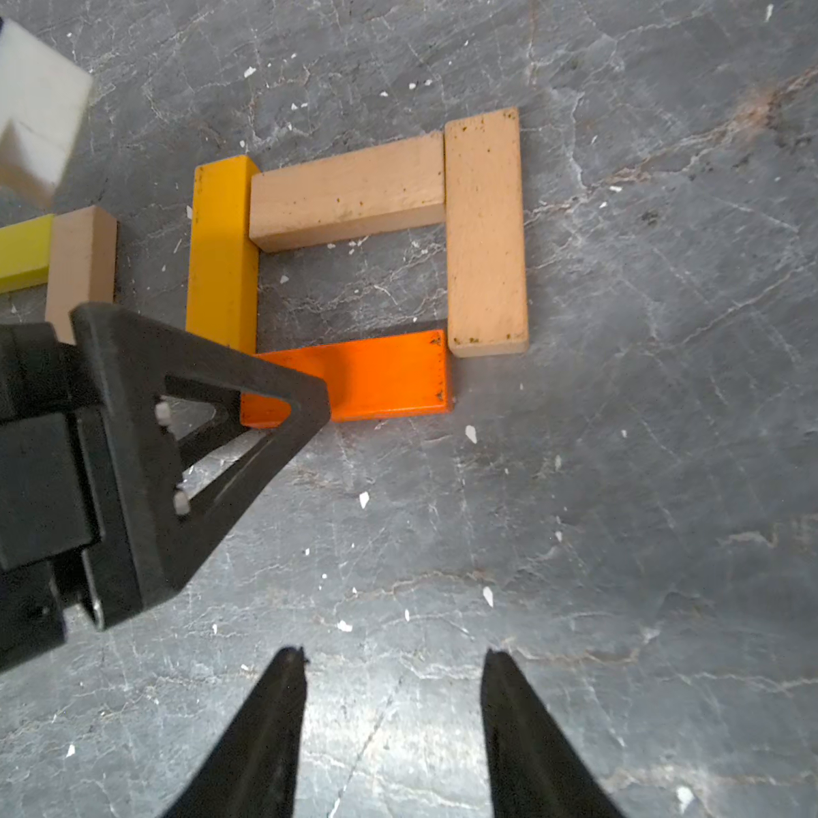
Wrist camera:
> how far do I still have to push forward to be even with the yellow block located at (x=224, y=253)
15.4 centimetres from the fingertips.
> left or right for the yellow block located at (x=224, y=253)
Left, that's it.
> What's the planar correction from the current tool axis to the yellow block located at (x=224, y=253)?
Move 8.1 centimetres to the left and 5.4 centimetres up.
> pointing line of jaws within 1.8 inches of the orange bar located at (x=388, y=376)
yes
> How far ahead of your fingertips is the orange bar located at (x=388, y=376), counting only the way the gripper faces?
10.3 centimetres ahead.
